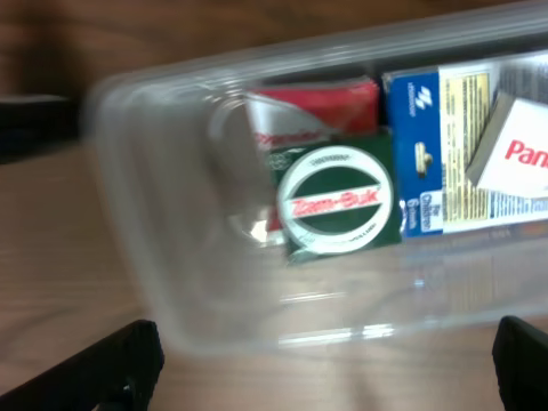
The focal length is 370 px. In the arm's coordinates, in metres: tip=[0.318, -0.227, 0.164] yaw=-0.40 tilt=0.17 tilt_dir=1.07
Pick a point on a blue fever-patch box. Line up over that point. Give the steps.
Blue fever-patch box: at (412, 87)
Spot straight below the gripper: (312, 217)
Error right in the image ≈ 0.053 m
Error up in the image ≈ 0.064 m
Image right, in the arm's axes = (cos(yaw), sin(yaw)) = (cos(-0.40), sin(-0.40)) = (0.921, -0.389)
Image up, in the arm's axes = (-sin(yaw), cos(yaw)) = (0.389, 0.921)
Move = error right × image right + error up × image up = 0.053 × (0.921, -0.389) + 0.064 × (0.389, 0.921) = (0.074, 0.038) m
Target = tip + move = (0.318, -0.227) + (0.074, 0.038) = (0.392, -0.189) m
Distance to move = √(0.074² + 0.038²) = 0.083 m
Lined up before the move (within 0.02 m)? 0.083 ≥ 0.02, so no
